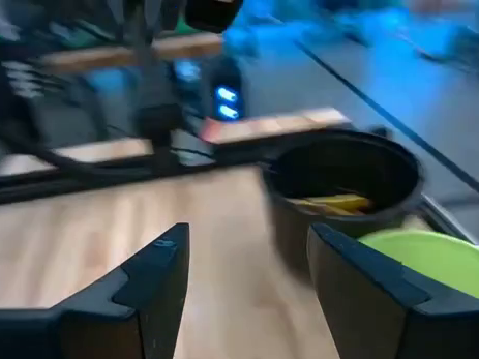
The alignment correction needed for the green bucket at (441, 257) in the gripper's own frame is 0.191m to the right and 0.117m down.
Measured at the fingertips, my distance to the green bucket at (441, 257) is 0.283m.
